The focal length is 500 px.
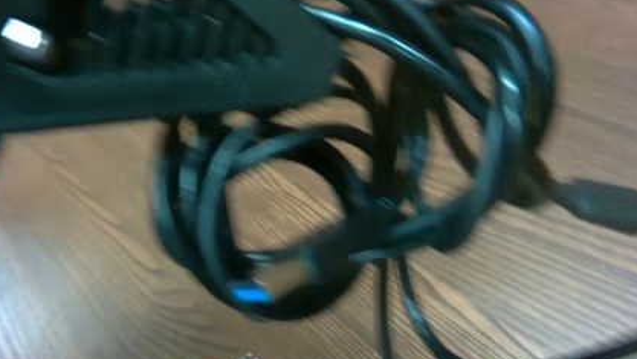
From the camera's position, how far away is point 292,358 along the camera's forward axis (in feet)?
1.414

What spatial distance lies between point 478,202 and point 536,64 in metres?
0.031

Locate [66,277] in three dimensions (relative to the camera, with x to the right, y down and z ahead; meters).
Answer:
(-0.298, 0.115, 0.562)

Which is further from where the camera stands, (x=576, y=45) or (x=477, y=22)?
(x=576, y=45)

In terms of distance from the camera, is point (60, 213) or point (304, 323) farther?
point (60, 213)

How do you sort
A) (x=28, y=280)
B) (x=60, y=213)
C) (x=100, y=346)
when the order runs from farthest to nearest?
1. (x=60, y=213)
2. (x=28, y=280)
3. (x=100, y=346)

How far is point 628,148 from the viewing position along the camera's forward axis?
1.458 feet

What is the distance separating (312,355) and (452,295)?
5.19 inches

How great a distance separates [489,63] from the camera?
11.3cm

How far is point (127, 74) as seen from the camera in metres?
0.099

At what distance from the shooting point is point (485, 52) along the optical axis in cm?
11.5

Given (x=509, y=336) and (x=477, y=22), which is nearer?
(x=477, y=22)

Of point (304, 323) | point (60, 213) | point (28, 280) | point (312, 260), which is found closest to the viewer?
point (312, 260)

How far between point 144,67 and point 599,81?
0.496 metres

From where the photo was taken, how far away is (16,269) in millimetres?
595

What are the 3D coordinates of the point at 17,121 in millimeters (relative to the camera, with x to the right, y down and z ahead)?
(-55, -11, 88)

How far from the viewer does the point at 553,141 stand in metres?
0.469

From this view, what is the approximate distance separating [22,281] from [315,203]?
1.245 ft

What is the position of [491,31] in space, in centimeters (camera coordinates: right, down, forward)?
(3.8, -3.3, 11.3)

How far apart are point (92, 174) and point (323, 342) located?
40.0 centimetres

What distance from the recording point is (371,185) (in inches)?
5.30

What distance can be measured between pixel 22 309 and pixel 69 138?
0.256 metres

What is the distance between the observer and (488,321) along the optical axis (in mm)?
400
